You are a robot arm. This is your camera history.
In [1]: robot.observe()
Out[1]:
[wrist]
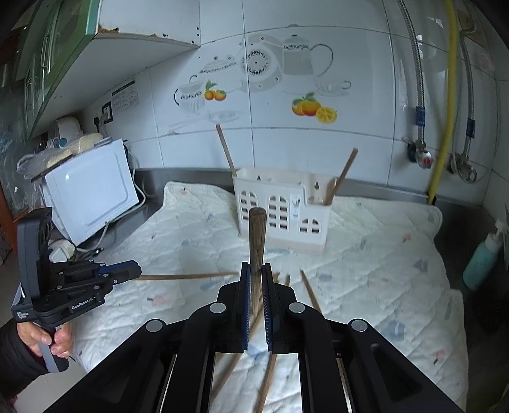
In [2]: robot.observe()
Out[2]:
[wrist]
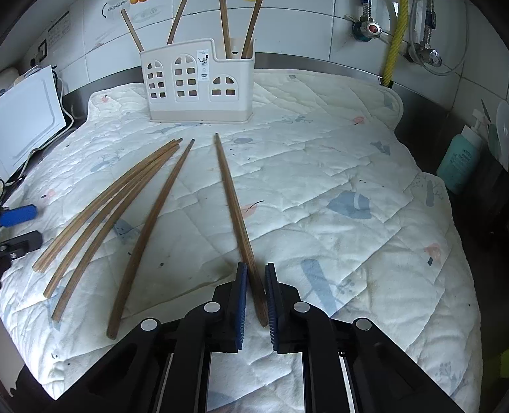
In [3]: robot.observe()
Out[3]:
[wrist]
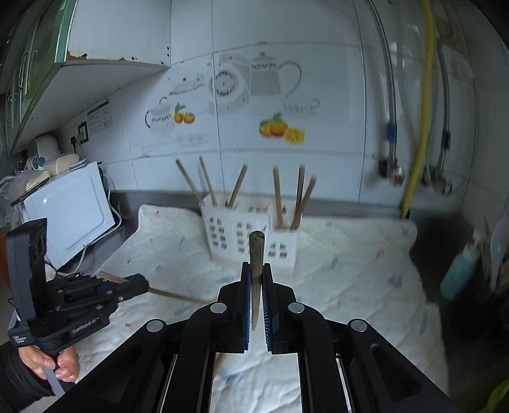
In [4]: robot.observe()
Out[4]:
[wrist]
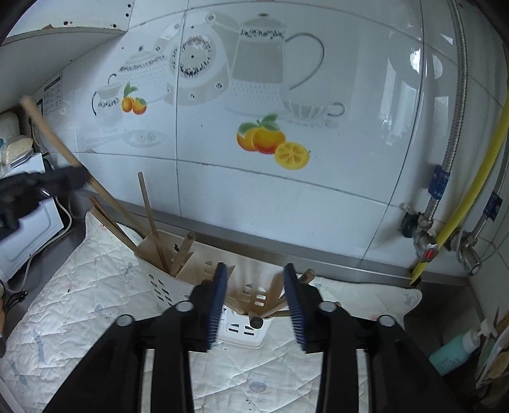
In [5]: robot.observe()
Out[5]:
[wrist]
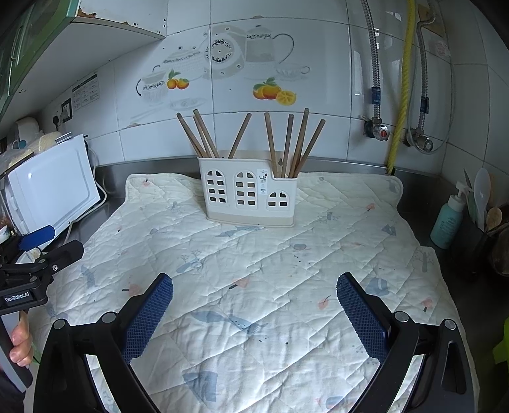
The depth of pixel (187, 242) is 37.4 cm.
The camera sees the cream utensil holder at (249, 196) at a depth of 39.3 cm.
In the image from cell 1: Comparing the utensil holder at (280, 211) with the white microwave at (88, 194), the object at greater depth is the white microwave.
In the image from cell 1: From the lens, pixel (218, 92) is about 44.9 cm away.
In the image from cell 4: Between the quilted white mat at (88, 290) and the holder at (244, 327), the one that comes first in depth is the holder.
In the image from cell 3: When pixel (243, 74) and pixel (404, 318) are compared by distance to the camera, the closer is pixel (404, 318).
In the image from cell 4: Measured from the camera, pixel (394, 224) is 25.9 cm away.
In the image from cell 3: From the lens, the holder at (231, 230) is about 38.1 cm away.
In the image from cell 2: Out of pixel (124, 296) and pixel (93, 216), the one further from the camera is pixel (93, 216).
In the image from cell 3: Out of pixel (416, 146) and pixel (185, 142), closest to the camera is pixel (416, 146).
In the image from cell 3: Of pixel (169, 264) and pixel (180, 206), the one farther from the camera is pixel (180, 206).
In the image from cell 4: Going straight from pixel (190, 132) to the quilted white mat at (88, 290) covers 36.7 cm.
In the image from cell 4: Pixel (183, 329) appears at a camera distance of 6.4 cm.
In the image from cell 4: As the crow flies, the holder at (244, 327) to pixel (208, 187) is 21.2 cm.
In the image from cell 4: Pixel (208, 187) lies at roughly 31.3 cm from the camera.
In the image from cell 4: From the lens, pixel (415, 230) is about 22.6 cm away.
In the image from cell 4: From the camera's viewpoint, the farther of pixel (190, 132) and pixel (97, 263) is pixel (97, 263).
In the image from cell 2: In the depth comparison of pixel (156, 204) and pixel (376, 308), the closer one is pixel (376, 308).
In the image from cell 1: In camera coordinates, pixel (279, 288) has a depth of 9.5 cm.
